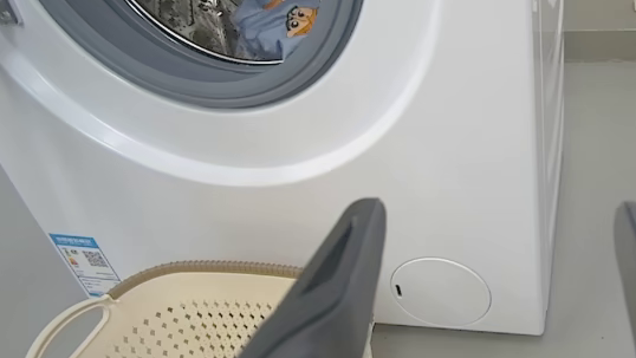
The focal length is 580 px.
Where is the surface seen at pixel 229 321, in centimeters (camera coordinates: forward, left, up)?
(66.8, 8.5, -14.8)

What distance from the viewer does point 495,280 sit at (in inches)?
21.77

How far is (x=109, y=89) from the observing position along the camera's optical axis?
23.87 inches

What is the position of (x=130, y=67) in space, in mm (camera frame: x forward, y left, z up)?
(583, 165, 102)

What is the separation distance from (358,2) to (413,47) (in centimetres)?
5.6

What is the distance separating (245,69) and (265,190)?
123 millimetres

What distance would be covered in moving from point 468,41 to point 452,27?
0.65 inches

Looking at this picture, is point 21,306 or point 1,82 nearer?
point 1,82

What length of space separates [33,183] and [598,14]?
95.8 centimetres

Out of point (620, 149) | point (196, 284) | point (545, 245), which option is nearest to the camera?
point (545, 245)

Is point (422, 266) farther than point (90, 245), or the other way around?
point (90, 245)

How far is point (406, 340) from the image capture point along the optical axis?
0.649 meters

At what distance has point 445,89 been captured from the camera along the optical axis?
1.479ft

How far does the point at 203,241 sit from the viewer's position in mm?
672

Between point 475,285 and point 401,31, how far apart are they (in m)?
0.266

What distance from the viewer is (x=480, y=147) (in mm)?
469

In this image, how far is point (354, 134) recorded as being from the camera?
1.749 feet

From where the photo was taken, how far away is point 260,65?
0.617 m

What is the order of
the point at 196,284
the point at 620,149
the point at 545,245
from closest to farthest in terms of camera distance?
the point at 545,245
the point at 196,284
the point at 620,149

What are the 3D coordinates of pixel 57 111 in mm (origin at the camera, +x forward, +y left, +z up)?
(627, 239, 66)

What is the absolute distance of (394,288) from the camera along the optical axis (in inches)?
23.79

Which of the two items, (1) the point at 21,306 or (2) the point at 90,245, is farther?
(1) the point at 21,306

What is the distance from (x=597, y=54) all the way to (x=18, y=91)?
0.939 meters
